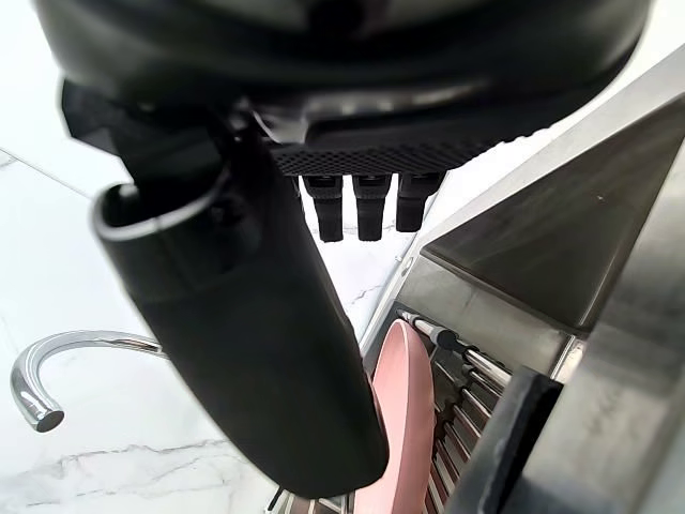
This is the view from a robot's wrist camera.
The picture puts pixel (486,490) at a depth of 6.6 cm.
Pixel (244,393) has a depth from the camera of 6.6 cm.
Seen from the camera, pixel (535,410) lies at a depth of 7.0 cm.
The distance from the camera to pixel (538,321) is 37.2 cm.
